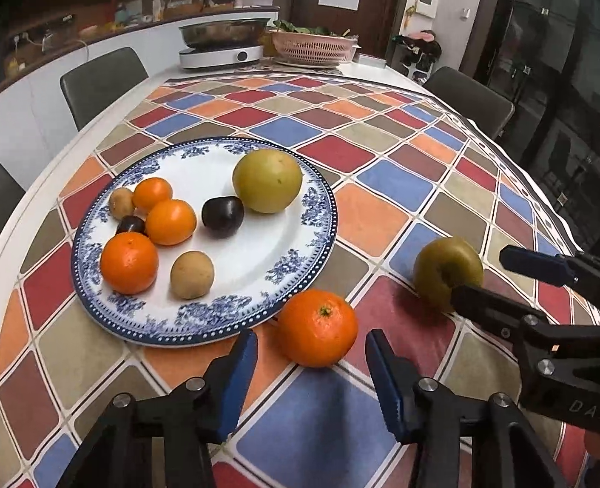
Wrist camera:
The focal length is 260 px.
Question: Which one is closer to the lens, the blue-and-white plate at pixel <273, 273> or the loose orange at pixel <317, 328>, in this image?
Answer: the loose orange

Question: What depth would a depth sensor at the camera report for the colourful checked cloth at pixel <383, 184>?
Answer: 24.6 centimetres

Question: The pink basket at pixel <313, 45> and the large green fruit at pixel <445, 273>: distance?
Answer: 64.7 centimetres

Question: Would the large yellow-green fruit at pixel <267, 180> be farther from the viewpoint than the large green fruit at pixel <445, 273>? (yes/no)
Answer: yes

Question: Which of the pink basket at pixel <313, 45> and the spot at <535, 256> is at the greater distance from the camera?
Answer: the pink basket at pixel <313, 45>

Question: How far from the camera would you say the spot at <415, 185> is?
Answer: 25.3 centimetres

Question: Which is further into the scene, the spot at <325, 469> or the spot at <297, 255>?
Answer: the spot at <297, 255>

